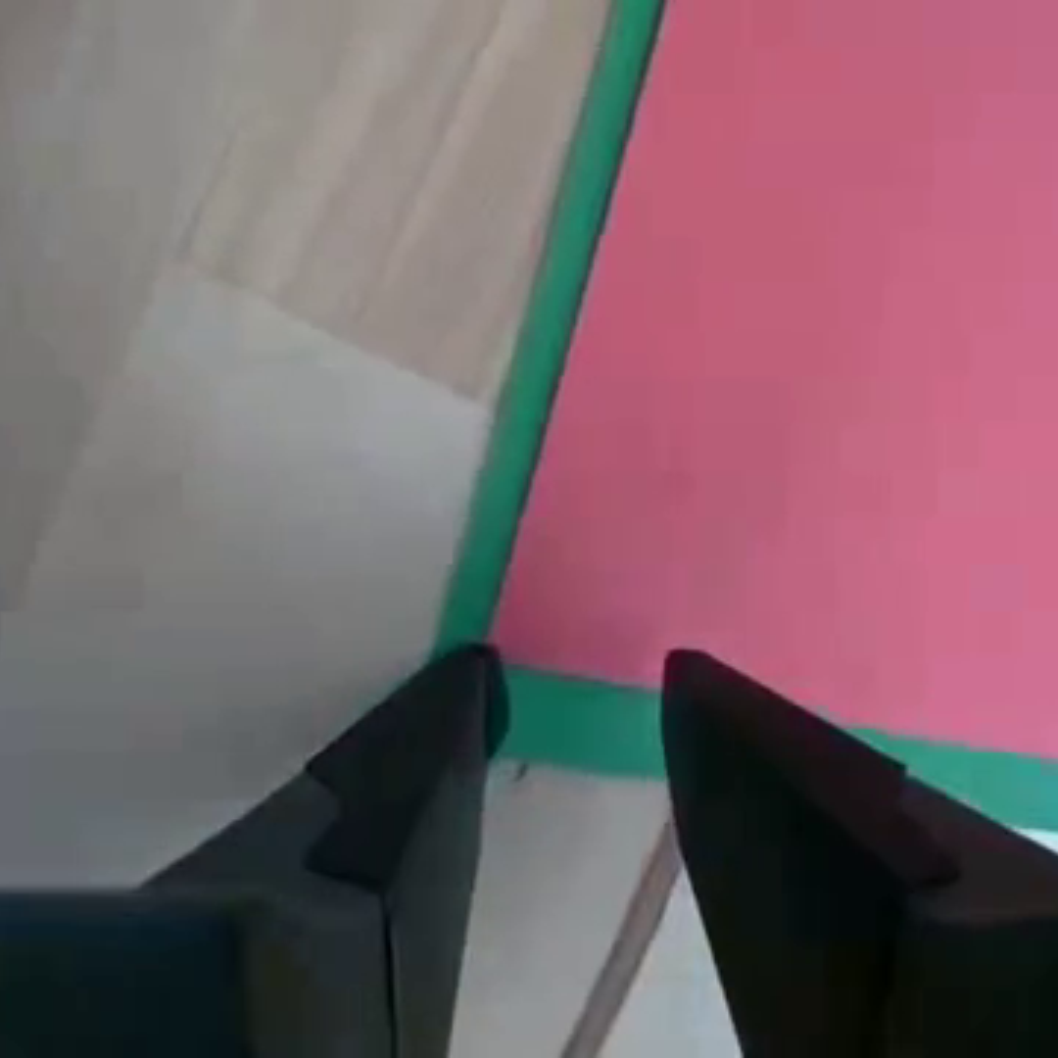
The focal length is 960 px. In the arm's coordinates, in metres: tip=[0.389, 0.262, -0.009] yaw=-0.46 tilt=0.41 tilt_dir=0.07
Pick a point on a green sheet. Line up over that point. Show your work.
Green sheet: at (580, 721)
Going straight down, the gripper lands at: (589, 693)
Offset right in the image ≈ -0.001 m
Offset up in the image ≈ -0.003 m
Image right, in the arm's axes = (cos(yaw), sin(yaw)) = (cos(-0.46), sin(-0.46)) = (0.896, -0.444)
Image up, in the arm's axes = (-sin(yaw), cos(yaw)) = (0.444, 0.896)
Move = offset right * image right + offset up * image up = -0.001 * (0.896, -0.444) + (-0.003) * (0.444, 0.896) = (-0.002, -0.002) m
Target = tip + move = (0.389, 0.262) + (-0.002, -0.002) = (0.387, 0.260) m
Distance to move = sqrt((-0.002)^2 + (-0.002)^2) = 0.003 m
Lined up before moving (within 0.02 m)? 0.003 < 0.02, so yes
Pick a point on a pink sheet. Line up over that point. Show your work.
Pink sheet: at (991, 459)
Going straight down, the gripper lands at: (589, 693)
Offset right in the image ≈ 0.060 m
Offset up in the image ≈ 0.026 m
Image right, in the arm's axes = (cos(yaw), sin(yaw)) = (cos(-0.46), sin(-0.46)) = (0.896, -0.444)
Image up, in the arm's axes = (-sin(yaw), cos(yaw)) = (0.444, 0.896)
Move = offset right * image right + offset up * image up = 0.060 * (0.896, -0.444) + 0.026 * (0.444, 0.896) = (0.065, -0.003) m
Target = tip + move = (0.389, 0.262) + (0.065, -0.003) = (0.454, 0.259) m
Distance to move = sqrt(0.065^2 + (-0.003)^2) = 0.065 m
Lined up before moving (within 0.02 m)? 0.065 >= 0.02, so no
